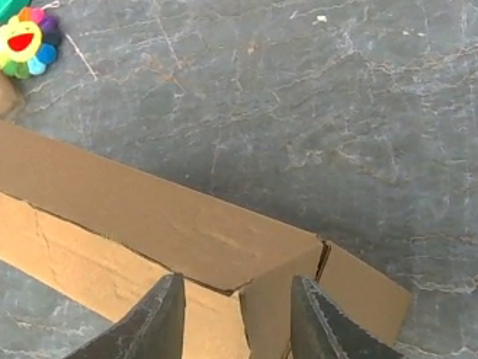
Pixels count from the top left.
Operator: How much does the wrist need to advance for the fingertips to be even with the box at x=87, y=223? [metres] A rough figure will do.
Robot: approx. 0.04 m
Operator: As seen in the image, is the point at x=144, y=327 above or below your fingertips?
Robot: below
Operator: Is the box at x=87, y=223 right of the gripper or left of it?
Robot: left
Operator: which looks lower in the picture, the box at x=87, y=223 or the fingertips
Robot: the fingertips
